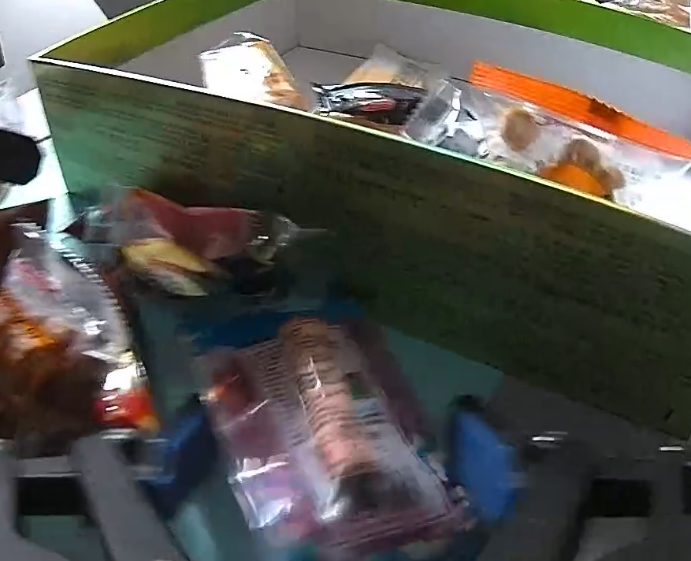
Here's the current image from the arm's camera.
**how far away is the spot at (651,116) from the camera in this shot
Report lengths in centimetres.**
29.2

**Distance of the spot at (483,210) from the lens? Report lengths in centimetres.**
15.0

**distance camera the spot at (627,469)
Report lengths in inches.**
3.2

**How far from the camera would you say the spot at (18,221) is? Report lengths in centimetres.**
16.0

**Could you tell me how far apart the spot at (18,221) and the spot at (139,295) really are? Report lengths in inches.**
2.1

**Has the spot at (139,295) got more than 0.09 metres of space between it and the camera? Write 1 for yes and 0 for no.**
1

